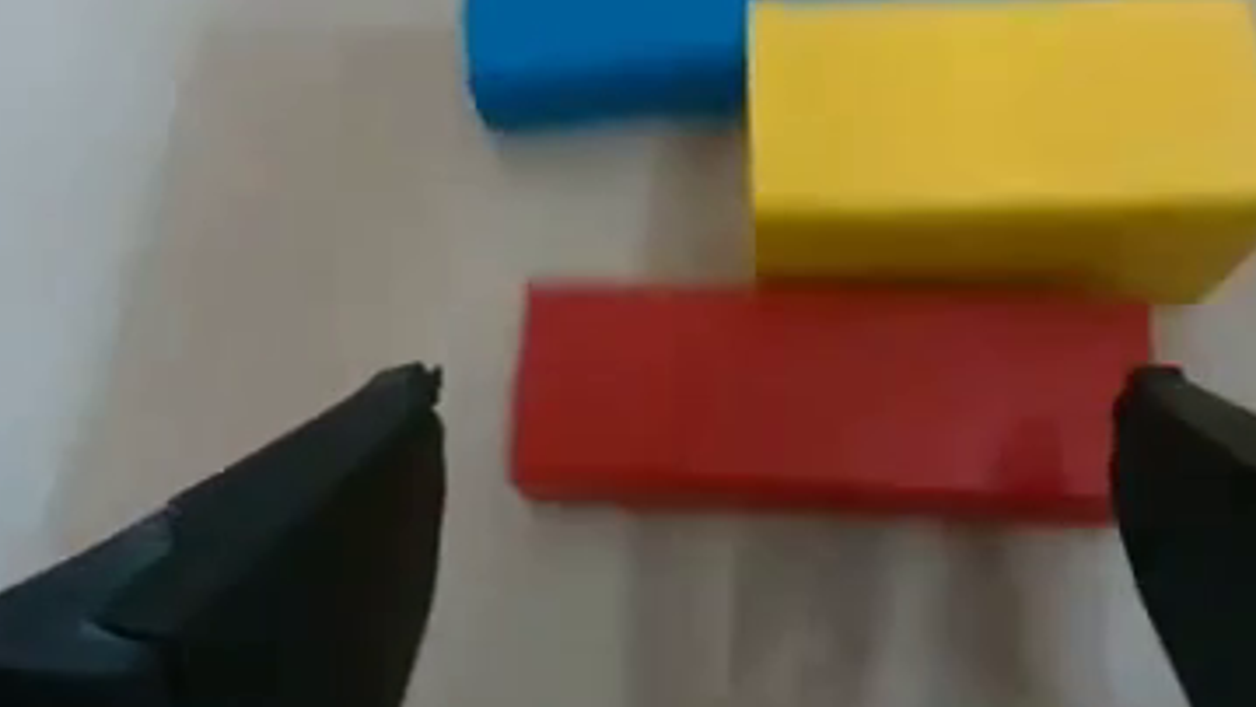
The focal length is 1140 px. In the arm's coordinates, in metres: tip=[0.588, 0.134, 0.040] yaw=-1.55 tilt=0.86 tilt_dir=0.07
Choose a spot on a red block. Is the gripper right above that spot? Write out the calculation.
Red block: pixel (876, 400)
Spot straight below the gripper: (783, 486)
Offset right in the picture ≈ 0.011 m
Offset up in the picture ≈ 0.010 m
Picture right, in the arm's axes = (cos(yaw), sin(yaw)) = (cos(-1.55), sin(-1.55)) = (0.021, -1.000)
Picture up, in the arm's axes = (-sin(yaw), cos(yaw)) = (1.000, 0.021)
Move = offset right × picture right + offset up × picture up = 0.011 × (0.021, -1.000) + 0.010 × (1.000, 0.021) = (0.010, -0.011) m
Goal = tip + move = (0.588, 0.134) + (0.010, -0.011) = (0.598, 0.123) m
Distance to move = √(0.010² + (-0.011)²) = 0.015 m
Lined up (within 0.02 m)? 0.015 < 0.02, so yes
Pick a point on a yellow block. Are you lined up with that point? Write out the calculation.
Yellow block: pixel (1002, 138)
Spot straight below the gripper: (783, 486)
Offset right in the picture ≈ 0.027 m
Offset up in the picture ≈ 0.034 m
Picture right, in the arm's axes = (cos(yaw), sin(yaw)) = (cos(-1.55), sin(-1.55)) = (0.021, -1.000)
Picture up, in the arm's axes = (-sin(yaw), cos(yaw)) = (1.000, 0.021)
Move = offset right × picture right + offset up × picture up = 0.027 × (0.021, -1.000) + 0.034 × (1.000, 0.021) = (0.035, -0.026) m
Goal = tip + move = (0.588, 0.134) + (0.035, -0.026) = (0.623, 0.108) m
Distance to move = √(0.035² + (-0.026)²) = 0.044 m
Lined up (within 0.02 m)? 0.044 ≥ 0.02, so no
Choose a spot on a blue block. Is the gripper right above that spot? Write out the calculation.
Blue block: pixel (607, 15)
Spot straight below the gripper: (783, 486)
Offset right in the picture ≈ -0.022 m
Offset up in the picture ≈ 0.064 m
Picture right, in the arm's axes = (cos(yaw), sin(yaw)) = (cos(-1.55), sin(-1.55)) = (0.021, -1.000)
Picture up, in the arm's axes = (-sin(yaw), cos(yaw)) = (1.000, 0.021)
Move = offset right × picture right + offset up × picture up = -0.022 × (0.021, -1.000) + 0.064 × (1.000, 0.021) = (0.064, 0.023) m
Goal = tip + move = (0.588, 0.134) + (0.064, 0.023) = (0.652, 0.157) m
Distance to move = √(0.064² + 0.023²) = 0.068 m
Lined up (within 0.02 m)? 0.068 ≥ 0.02, so no
